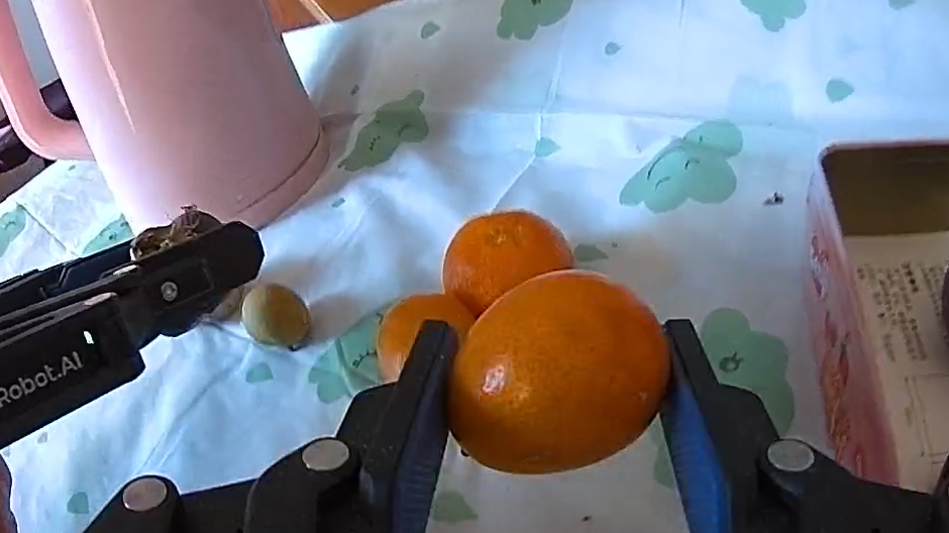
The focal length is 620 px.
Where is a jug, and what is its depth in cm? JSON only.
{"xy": [193, 107], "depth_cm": 27.6}
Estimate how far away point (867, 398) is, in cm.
12.1
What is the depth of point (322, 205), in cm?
31.5
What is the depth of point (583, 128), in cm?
31.4
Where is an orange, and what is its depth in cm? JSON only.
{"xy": [557, 376], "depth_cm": 9.5}
